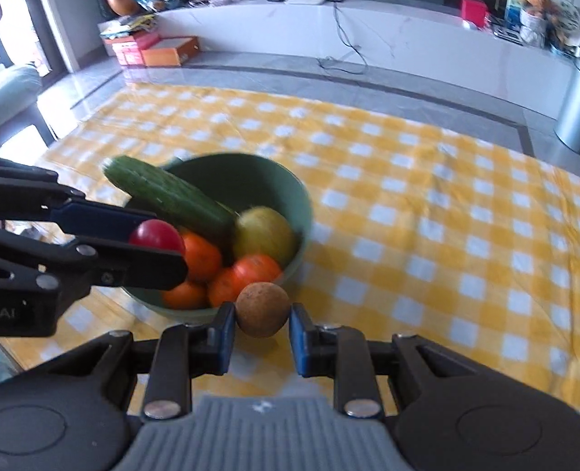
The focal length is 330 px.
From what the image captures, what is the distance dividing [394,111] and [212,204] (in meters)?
1.201

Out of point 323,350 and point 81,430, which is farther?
point 323,350

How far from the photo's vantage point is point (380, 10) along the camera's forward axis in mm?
1338

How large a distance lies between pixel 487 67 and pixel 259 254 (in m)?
1.603

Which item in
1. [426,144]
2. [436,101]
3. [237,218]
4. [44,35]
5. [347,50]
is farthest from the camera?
[44,35]

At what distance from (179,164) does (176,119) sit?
0.874 ft

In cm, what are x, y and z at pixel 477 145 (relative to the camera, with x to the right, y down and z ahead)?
(30.9, -14.4, 48.3)

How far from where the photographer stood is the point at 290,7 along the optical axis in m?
1.467

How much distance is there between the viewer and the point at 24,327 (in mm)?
75

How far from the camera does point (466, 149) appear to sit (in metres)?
0.475

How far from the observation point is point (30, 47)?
1.769 meters

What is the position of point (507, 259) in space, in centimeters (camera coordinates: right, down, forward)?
(26.0, 3.0, 34.7)

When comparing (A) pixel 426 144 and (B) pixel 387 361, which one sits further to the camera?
(A) pixel 426 144

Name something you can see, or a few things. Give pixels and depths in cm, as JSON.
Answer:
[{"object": "cucumber", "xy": [168, 197], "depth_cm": 30.0}, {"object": "green bowl", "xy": [296, 192], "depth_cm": 33.6}, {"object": "yellow-green fruit", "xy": [264, 233], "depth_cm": 31.3}, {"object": "small brown round fruit", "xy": [263, 309], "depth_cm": 13.8}]

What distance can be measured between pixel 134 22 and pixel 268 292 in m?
2.299

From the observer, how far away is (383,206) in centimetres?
41.1

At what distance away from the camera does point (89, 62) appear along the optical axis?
7.188 ft

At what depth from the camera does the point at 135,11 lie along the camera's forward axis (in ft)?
5.880
